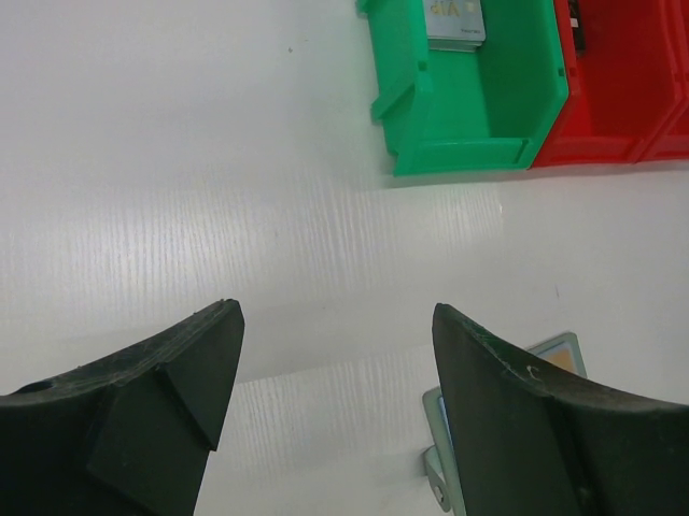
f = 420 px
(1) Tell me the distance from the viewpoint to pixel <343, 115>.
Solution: 323 mm
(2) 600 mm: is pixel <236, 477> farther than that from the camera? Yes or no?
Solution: no
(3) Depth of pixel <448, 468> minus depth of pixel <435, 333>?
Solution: 179 mm
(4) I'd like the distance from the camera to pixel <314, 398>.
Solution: 299 mm
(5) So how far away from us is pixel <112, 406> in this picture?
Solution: 70 mm
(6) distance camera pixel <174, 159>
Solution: 282 mm
